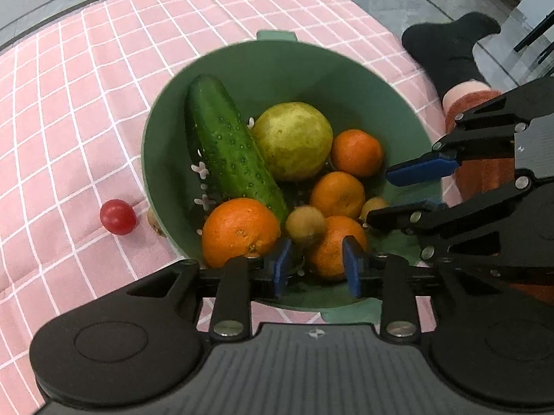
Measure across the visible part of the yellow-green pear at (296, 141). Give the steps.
Physical size ≈ 5.9 cm
Edges: (279, 103), (313, 177)
Size in pixels = √((313 − 279)² + (177 − 103)²) = 81 px
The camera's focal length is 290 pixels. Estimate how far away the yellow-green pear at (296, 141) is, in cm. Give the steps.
Distance from the camera = focal length × physical size ÷ size in pixels = 290 × 5.9 ÷ 81 = 21.1 cm
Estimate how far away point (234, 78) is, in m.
0.206
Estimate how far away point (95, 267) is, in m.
0.162
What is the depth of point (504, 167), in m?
0.238
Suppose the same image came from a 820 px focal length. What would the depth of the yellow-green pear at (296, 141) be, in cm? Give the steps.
Distance from the camera = focal length × physical size ÷ size in pixels = 820 × 5.9 ÷ 81 = 59.7 cm
